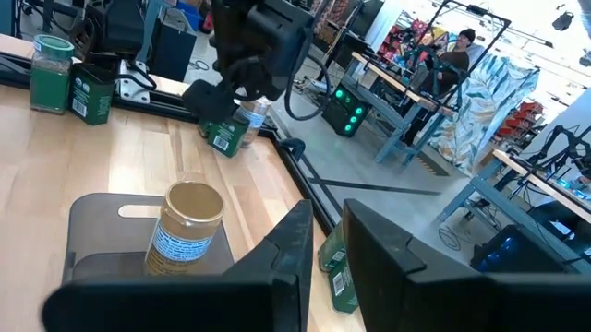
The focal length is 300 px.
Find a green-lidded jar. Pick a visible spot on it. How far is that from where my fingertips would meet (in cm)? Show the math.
Where the fingertips would meet: at (324, 217), depth ≈ 10.9 cm
Green-lidded jar: at (54, 49), depth ≈ 41.2 cm
Forward = object depth − fingertip depth = 41.2 − 10.9 = 30.3 cm
Right of the fingertips ≈ -34.5 cm
Down from the fingertips ≈ -18.1 cm
Distance = √(forward² + right² + down²) = √(30.3² + (-34.5)² + (-18.1)²) = 49.4 cm
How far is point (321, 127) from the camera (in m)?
3.565
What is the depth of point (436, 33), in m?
4.146
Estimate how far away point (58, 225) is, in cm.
32.8
